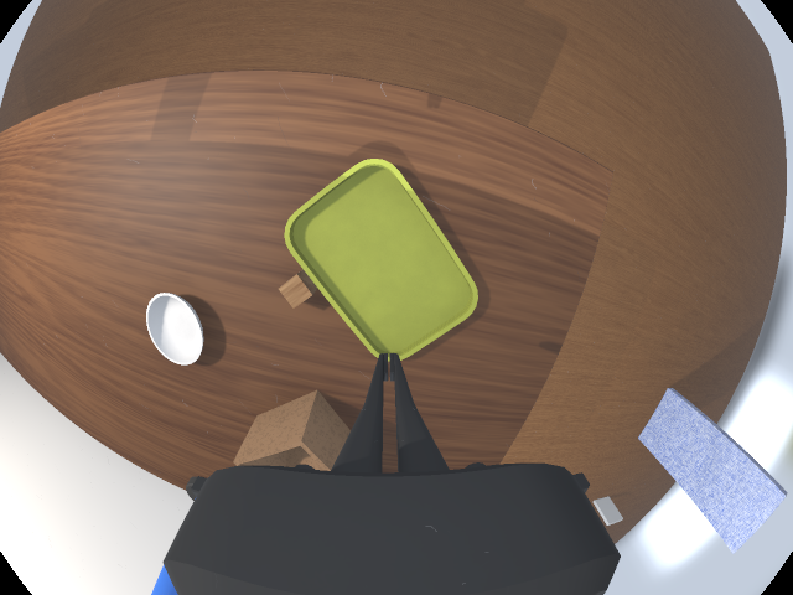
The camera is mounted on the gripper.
Ignoring left-right and up-down, how far ahead of the fingers along the gripper's axis is the point at (534, 378)? I need it in inches. Roughly is fine.
=> Approx. 5 in
Ignoring left-right and up-down, how far ahead of the fingers along the gripper's axis is the tray at (382, 260)? I need it in inches. Roughly is fine.
=> Approx. 5 in
Ignoring left-right and up-down, how far ahead of the fingers along the gripper's axis is the bowl at (175, 329)? I need it in inches. Roughly is fine.
=> Approx. 5 in
Ignoring left-right and up-down, how far ahead of the fingers along the gripper's axis is the block at (297, 289)? I need it in inches. Roughly is fine.
=> Approx. 4 in
